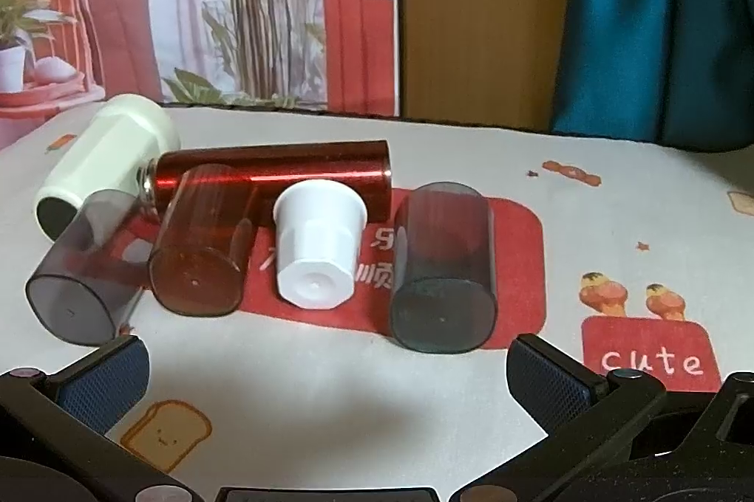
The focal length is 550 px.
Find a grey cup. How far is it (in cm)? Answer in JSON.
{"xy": [88, 276], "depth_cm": 30.7}
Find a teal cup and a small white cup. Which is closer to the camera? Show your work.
Teal cup: pixel (446, 272), depth ~ 29.0 cm
Small white cup: pixel (317, 246), depth ~ 33.6 cm
Compare the depths: 29.0 < 33.6
Answer: teal cup
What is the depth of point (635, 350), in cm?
30.0
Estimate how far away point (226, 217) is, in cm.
35.9
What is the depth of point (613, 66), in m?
0.52
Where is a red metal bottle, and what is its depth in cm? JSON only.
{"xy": [280, 176], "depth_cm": 40.8}
